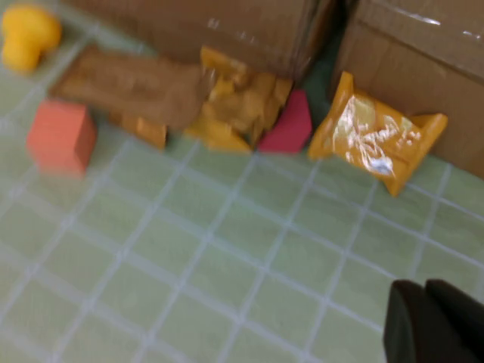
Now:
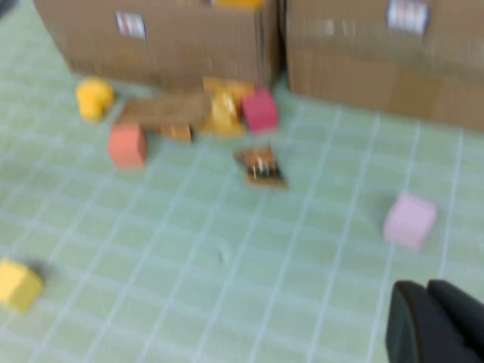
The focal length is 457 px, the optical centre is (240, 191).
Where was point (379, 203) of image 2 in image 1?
hidden
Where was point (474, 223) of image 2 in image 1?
out of view
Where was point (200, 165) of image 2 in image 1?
[171, 194]
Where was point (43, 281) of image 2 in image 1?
out of view
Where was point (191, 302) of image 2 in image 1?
out of view
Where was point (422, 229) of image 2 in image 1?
out of view
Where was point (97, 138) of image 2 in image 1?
[21, 111]
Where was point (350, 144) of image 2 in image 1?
[403, 204]
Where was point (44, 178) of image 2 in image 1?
out of view
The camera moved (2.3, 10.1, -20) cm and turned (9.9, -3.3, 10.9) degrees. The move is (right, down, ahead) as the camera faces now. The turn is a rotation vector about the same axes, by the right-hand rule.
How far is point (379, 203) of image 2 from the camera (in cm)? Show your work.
Same point in image 1: hidden, so can't triangulate
Estimated depth ≈ 50.1 cm
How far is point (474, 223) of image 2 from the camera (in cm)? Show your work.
Same point in image 1: out of view, so can't triangulate
Estimated depth ≈ 47.8 cm
